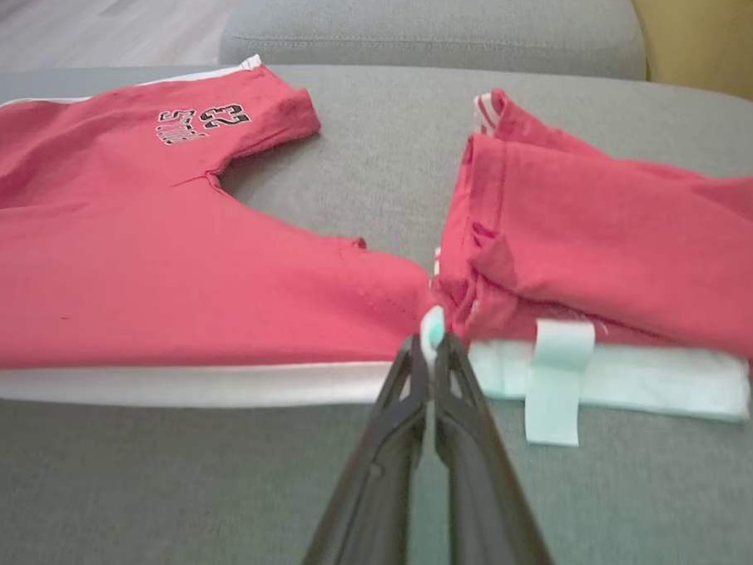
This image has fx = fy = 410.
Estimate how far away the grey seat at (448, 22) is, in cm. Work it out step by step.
Actual size ≈ 51.5 cm
Opposite edges: (232, 14), (640, 30)
Size in pixels = sqrt((640 - 232)^2 + (30 - 14)^2) = 408 px
Depth = focal length * actual size / size in pixels = 410 * 51.5 / 408 = 51.8 cm
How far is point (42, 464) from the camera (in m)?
0.179
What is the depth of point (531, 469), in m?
0.177
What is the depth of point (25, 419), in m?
0.188
